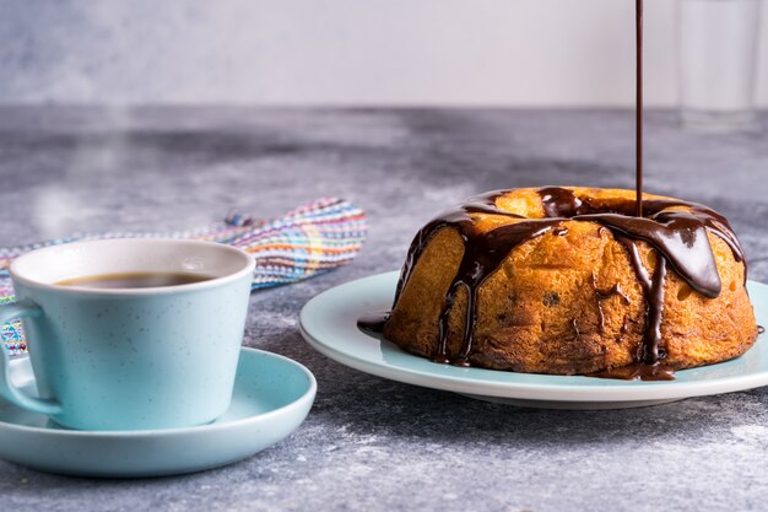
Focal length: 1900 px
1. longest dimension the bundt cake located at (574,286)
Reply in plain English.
Around 165 millimetres long.
